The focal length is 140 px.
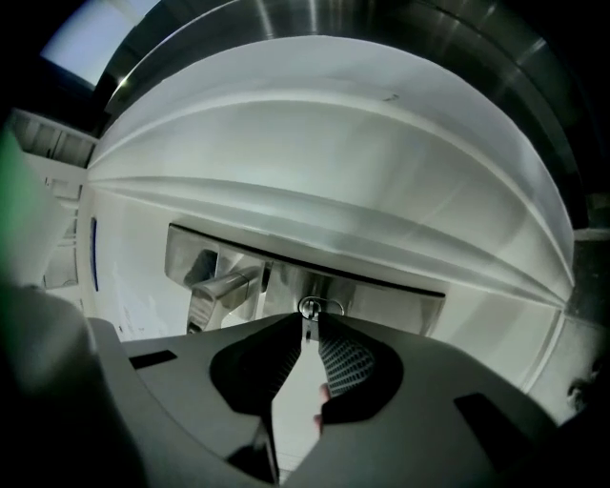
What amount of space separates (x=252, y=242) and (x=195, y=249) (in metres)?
0.070

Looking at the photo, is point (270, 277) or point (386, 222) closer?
point (386, 222)

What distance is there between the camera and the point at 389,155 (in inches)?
2.87

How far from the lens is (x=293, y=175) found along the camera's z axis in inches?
3.47

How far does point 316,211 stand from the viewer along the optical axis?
0.304ft

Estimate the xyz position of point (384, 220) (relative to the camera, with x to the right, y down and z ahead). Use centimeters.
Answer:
(5.1, -1.4, 8.6)

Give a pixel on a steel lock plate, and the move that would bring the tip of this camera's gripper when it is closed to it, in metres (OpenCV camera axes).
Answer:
(383, 304), offset (0.074, 0.002, 0.005)

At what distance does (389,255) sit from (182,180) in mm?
187

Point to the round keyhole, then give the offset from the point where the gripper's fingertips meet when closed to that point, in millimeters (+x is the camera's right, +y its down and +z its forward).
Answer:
(312, 308), offset (12, 3, 9)

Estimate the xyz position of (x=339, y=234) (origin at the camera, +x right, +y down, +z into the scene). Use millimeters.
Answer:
(22, -5, 94)

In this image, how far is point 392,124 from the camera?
67mm

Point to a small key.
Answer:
(310,330)

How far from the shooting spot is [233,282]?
102mm

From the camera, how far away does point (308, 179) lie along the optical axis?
87 millimetres

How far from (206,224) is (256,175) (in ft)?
0.298

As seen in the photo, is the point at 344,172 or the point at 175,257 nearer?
the point at 344,172

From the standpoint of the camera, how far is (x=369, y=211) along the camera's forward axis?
8.6cm

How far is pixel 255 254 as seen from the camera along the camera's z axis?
0.412 feet

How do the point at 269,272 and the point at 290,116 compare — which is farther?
the point at 269,272
